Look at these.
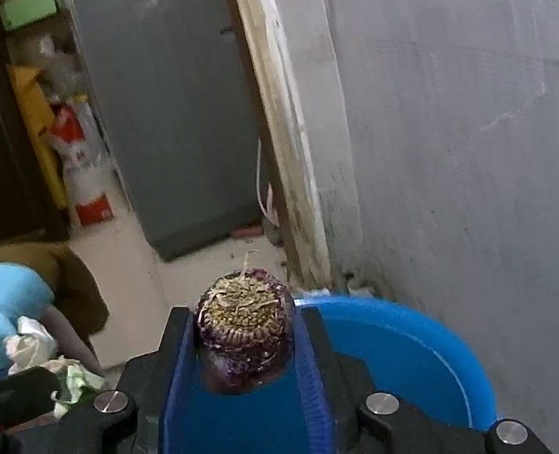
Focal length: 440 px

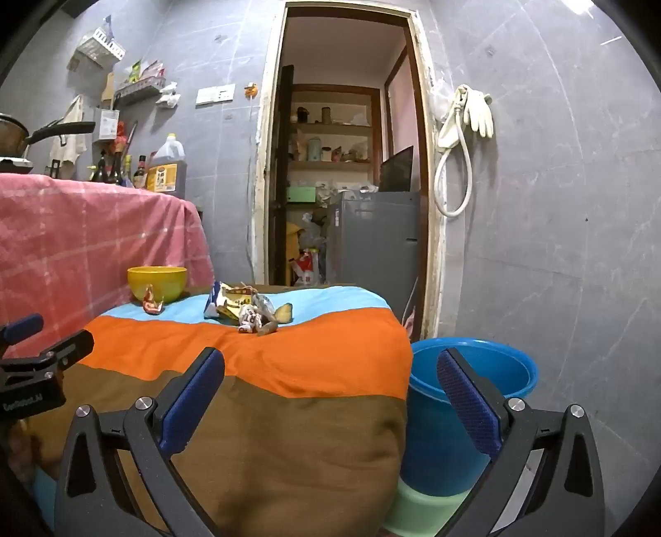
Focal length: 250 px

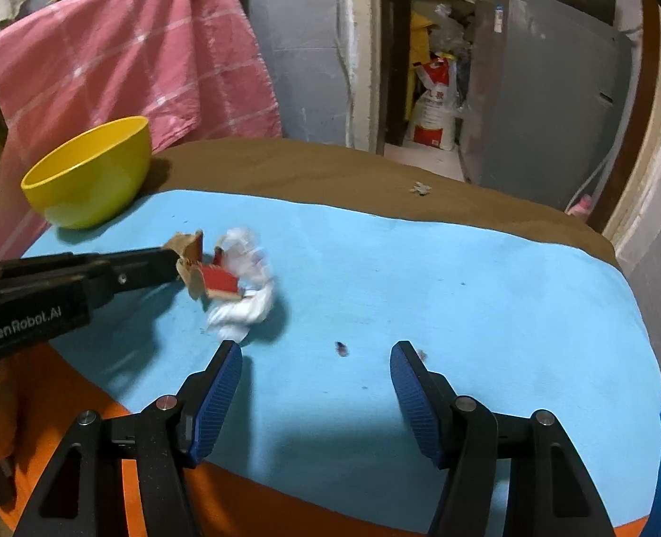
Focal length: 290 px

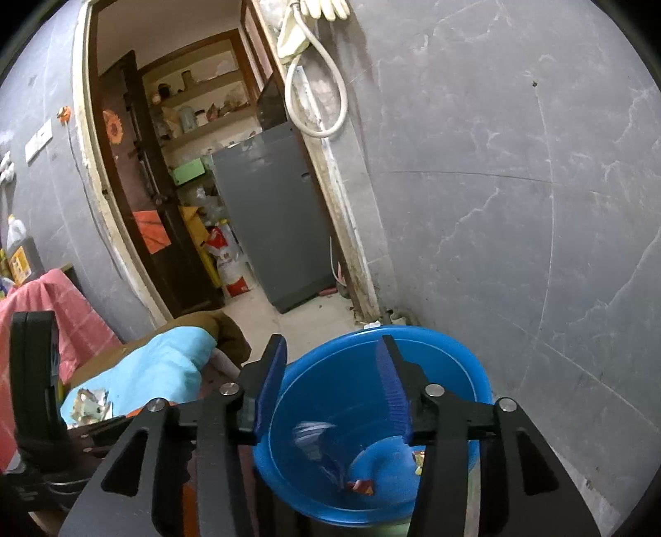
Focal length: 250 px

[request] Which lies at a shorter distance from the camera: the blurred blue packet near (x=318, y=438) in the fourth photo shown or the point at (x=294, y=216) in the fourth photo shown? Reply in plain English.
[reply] Closer: the blurred blue packet near (x=318, y=438) in the fourth photo shown
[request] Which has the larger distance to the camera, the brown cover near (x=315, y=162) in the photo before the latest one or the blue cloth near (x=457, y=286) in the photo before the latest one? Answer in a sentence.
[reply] The brown cover is more distant.
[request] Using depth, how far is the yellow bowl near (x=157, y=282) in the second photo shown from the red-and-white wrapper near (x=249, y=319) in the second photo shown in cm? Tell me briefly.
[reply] Estimated: 24.3 cm.
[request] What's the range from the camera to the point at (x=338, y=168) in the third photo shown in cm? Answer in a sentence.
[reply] I'd estimate 20.1 cm.
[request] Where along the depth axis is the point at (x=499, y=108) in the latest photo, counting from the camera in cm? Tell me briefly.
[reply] Estimated at 25.6 cm.
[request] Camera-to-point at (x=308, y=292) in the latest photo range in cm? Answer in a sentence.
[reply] I'd say 131.1 cm.
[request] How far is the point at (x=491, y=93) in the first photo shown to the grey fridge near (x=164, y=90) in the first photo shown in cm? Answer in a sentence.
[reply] The distance is about 86.6 cm.
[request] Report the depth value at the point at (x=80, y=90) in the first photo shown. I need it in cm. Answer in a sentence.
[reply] It's 155.9 cm away.
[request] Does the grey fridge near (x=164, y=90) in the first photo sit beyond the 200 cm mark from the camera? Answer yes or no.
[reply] no
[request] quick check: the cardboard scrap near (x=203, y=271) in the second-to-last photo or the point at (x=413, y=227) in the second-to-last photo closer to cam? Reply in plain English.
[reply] The cardboard scrap near (x=203, y=271) in the second-to-last photo, I think.
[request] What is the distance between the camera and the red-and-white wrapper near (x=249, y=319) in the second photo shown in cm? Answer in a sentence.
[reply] I'd estimate 31.4 cm.
